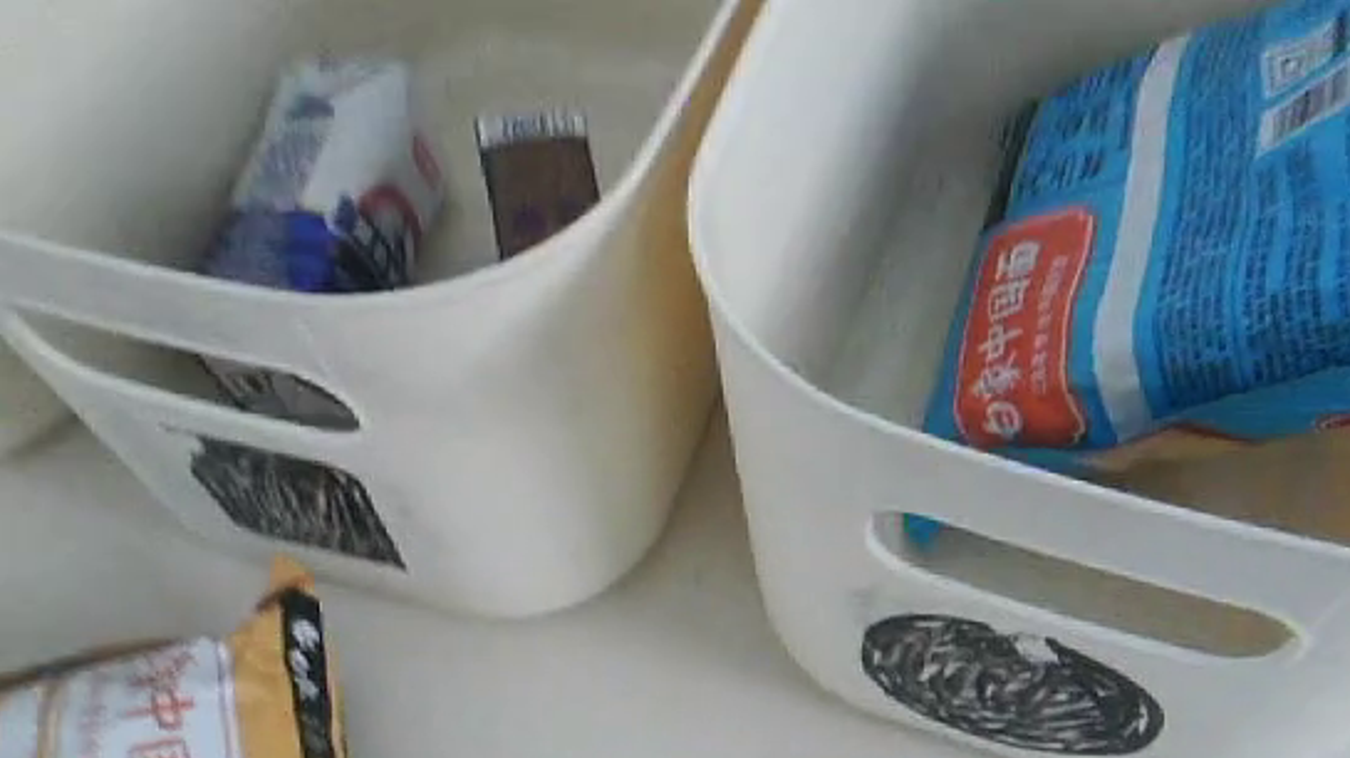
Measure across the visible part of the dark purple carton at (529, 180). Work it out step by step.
True size ≈ 3.0 cm
Edge pixels: (487, 189), (592, 168)
Size in the image = sqrt((592 - 487)^2 + (189 - 168)^2) = 107 px
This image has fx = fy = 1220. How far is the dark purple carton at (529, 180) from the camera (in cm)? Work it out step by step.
Distance from the camera = focal length * true size / size in the image = 1220 * 3.0 / 107 = 34.2 cm
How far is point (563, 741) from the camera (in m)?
0.330
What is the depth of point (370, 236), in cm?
37.2
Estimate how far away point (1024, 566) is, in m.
0.346
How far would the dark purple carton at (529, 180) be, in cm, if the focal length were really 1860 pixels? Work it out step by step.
Distance from the camera = focal length * true size / size in the image = 1860 * 3.0 / 107 = 52.1 cm
